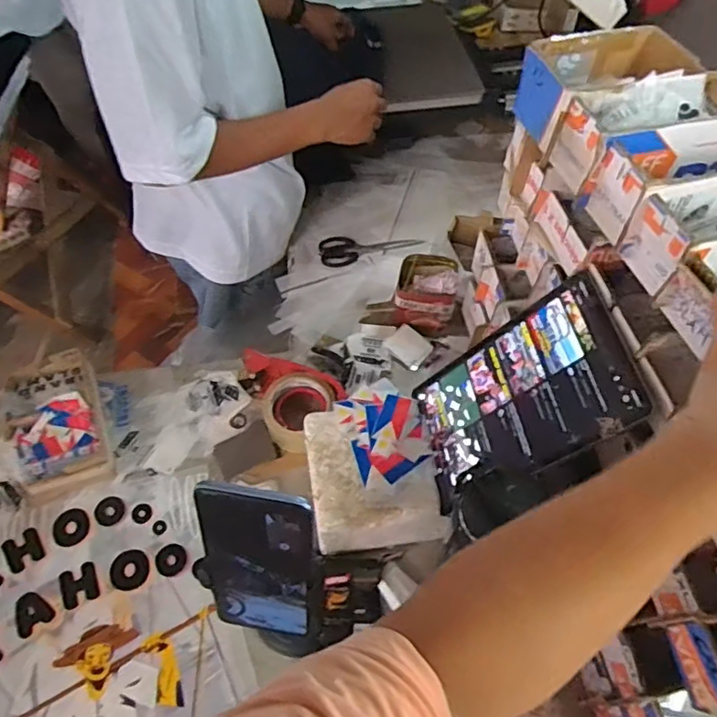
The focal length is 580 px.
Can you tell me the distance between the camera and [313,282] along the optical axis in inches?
39.61

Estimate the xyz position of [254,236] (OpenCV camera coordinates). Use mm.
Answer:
(-171, -199, 957)

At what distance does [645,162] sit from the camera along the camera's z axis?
1.781 ft

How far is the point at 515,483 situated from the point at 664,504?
0.600 ft

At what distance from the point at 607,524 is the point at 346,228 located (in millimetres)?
873

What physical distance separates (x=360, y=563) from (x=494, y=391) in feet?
0.850

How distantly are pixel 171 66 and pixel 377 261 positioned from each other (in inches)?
18.98

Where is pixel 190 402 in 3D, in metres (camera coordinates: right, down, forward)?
(-0.243, 0.063, 0.833)

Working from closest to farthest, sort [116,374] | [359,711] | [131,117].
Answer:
1. [359,711]
2. [131,117]
3. [116,374]

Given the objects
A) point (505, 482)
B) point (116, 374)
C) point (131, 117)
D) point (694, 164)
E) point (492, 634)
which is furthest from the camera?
point (116, 374)

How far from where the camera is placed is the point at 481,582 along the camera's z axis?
322 millimetres

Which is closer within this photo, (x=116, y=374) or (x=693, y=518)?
(x=693, y=518)

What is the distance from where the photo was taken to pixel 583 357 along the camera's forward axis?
0.555 metres

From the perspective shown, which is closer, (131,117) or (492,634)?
(492,634)

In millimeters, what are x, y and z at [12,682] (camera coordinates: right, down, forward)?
(-384, 360, 632)

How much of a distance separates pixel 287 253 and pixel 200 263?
0.181 meters

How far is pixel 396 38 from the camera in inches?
50.19

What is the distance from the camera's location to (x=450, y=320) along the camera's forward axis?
3.047ft

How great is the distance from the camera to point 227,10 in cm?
71.1

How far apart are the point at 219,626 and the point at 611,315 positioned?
1.769 ft

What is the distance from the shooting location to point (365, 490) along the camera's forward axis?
63.4 centimetres

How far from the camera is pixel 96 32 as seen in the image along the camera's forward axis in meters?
0.612

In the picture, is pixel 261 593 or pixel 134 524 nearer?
pixel 261 593
